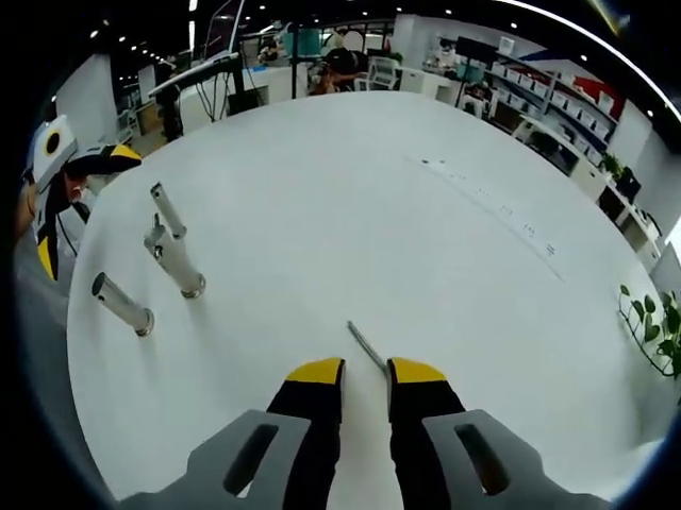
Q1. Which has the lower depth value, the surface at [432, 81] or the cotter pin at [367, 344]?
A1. the cotter pin at [367, 344]

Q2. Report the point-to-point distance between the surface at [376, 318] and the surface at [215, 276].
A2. around 136 millimeters

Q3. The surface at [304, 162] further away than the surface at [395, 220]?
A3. yes

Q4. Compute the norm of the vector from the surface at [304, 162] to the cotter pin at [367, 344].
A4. around 246 millimeters

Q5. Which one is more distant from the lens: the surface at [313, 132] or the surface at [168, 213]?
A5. the surface at [313, 132]

